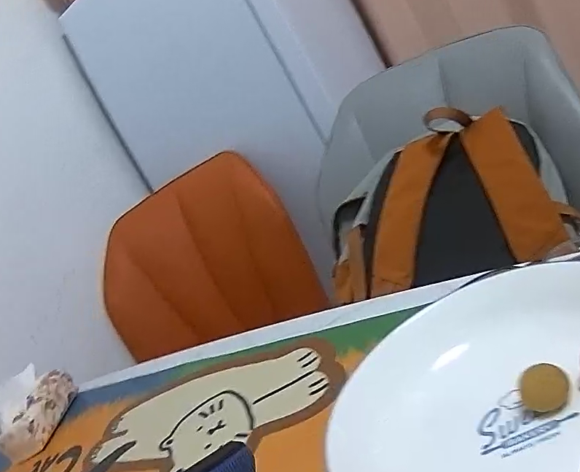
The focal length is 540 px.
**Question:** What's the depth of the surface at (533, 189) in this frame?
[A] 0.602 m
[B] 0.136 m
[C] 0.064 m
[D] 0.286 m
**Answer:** A

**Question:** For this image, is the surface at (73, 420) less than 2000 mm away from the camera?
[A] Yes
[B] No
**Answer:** A

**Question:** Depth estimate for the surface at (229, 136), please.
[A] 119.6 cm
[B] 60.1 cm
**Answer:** A

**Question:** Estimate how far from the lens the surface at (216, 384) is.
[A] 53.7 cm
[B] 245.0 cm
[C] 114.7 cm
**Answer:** A

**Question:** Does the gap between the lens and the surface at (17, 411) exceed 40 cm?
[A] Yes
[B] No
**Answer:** A

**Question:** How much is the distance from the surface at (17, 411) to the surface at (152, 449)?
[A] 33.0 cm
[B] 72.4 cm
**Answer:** A

